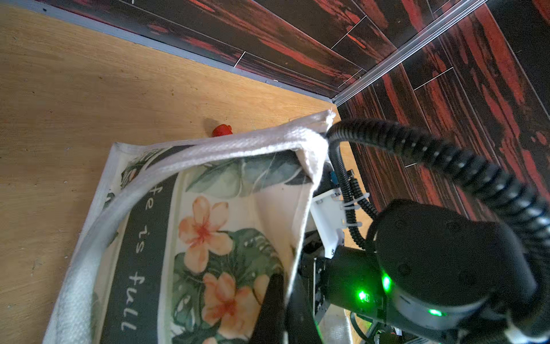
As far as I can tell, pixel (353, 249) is 19.1 centimeters from the camera.
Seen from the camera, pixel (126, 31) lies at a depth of 35.1 centimeters.
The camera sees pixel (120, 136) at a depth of 29.8 centimeters.
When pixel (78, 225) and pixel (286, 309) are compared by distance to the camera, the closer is pixel (286, 309).
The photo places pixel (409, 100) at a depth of 69.1 centimeters.
